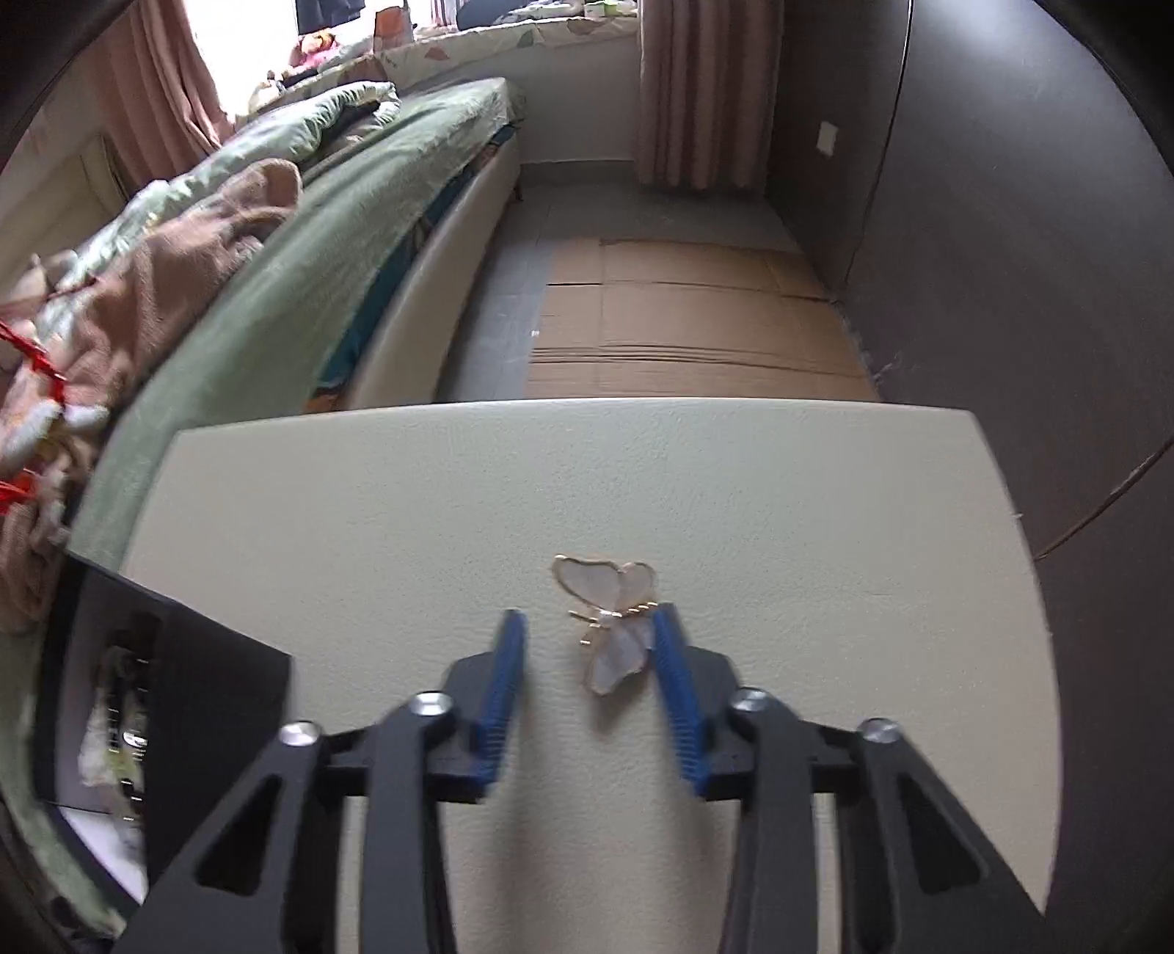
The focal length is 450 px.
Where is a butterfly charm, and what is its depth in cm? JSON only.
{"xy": [621, 601], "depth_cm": 13.1}
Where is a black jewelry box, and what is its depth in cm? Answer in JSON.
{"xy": [218, 684], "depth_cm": 8.7}
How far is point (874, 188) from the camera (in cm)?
60.6
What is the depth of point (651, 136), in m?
1.001
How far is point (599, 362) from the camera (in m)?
0.813
